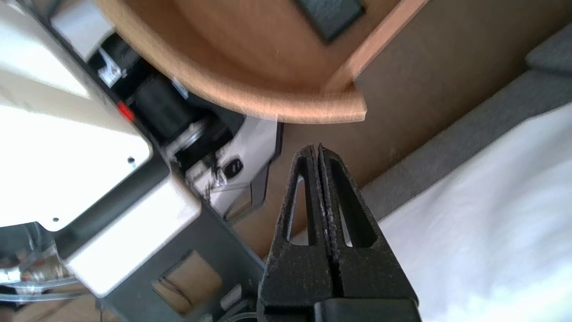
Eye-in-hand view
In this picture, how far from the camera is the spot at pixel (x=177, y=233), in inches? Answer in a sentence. Measured from the camera, the spot at pixel (x=177, y=233) is 13.3 inches away.
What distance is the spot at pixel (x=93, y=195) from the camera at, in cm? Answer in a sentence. Seen from the camera, the spot at pixel (x=93, y=195) lies at a depth of 31.4 centimetres.
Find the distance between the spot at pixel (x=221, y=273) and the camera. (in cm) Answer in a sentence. Seen from the camera, the spot at pixel (x=221, y=273) lies at a depth of 35.9 centimetres.
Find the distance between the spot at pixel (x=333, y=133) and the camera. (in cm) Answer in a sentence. The z-distance from the camera to the spot at pixel (x=333, y=133) is 85.2 centimetres.
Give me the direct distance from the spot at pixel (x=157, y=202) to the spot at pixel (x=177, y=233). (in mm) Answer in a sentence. The actual distance between the spot at pixel (x=157, y=202) and the spot at pixel (x=177, y=233) is close to 43 millimetres.
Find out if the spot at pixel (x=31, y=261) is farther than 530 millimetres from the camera No.
